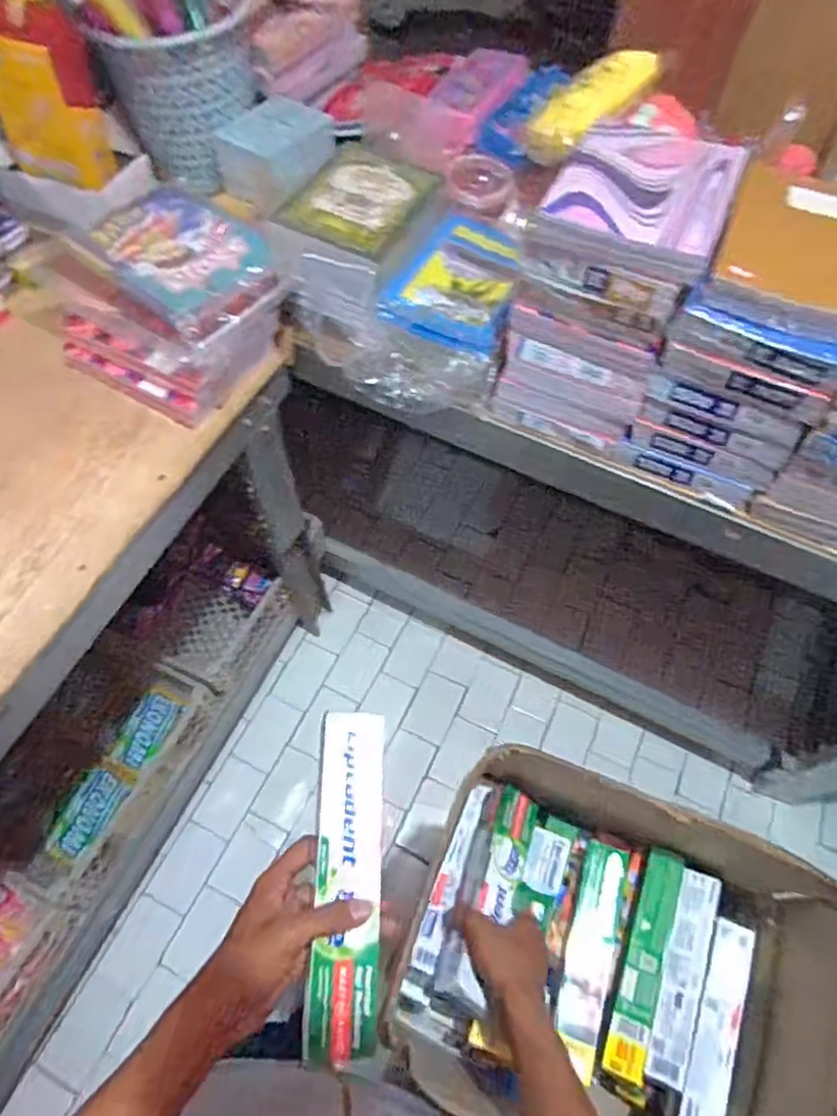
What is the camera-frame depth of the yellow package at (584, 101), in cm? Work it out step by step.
Edge pixels: (526, 153), (660, 54)
True span across the view ≈ 20.9 cm
Span in pixels = √((660 − 526)² + (153 − 54)²) = 167 px
Focal length ≈ 640 px
Distance = focal length × true span ÷ span in pixels = 640 × 20.9 ÷ 167 = 80.1 cm
